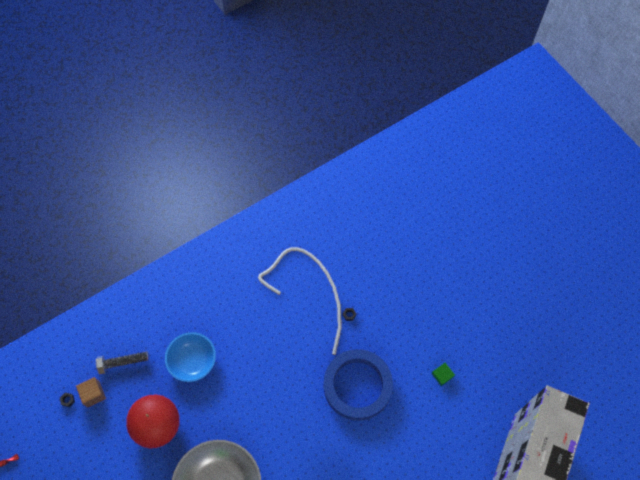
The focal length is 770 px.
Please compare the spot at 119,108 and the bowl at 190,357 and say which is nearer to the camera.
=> the bowl at 190,357
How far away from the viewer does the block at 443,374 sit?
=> 1185 millimeters
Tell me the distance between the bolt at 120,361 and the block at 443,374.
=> 502 millimeters
